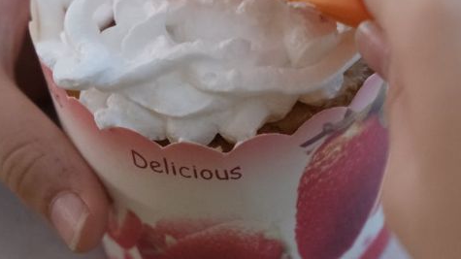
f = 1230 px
Q1. Is the whipped cream swirl less than 560 millimeters from the camera? (Y/N)
A1. Y.

Q2. For the log: distance between pixel <405, 68> and the whipped cream swirl seen at <181, 44>, in millimetres? Reply in plain English.
A2. ~54 millimeters

Q3. How far from pixel <421, 35> is pixel <194, 3>, in millimetres? Reply in plain English.
A3. Best guess: 62 millimeters.

Q4. Pixel <194, 3> farther than pixel <405, 68> by, in millimetres? Reply in plain English.
A4. Pixel <194, 3> sits 49 millimeters further back.

Q5. Please tell me the depth of pixel <421, 35> as seen from the camera. Give it in millimetres. Reply in plain English.
A5. Somewhere near 188 millimeters.

Q6. Depth estimate for pixel <431, 196>, please. Give it in millimetres. Reply in plain English.
A6. Looks like 184 millimeters.

